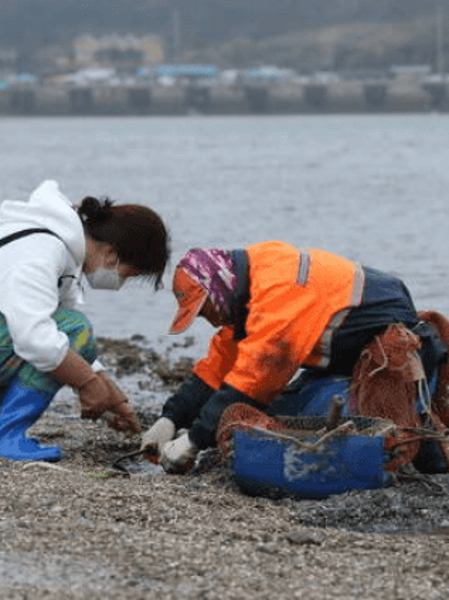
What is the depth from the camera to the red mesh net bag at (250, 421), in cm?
627.7
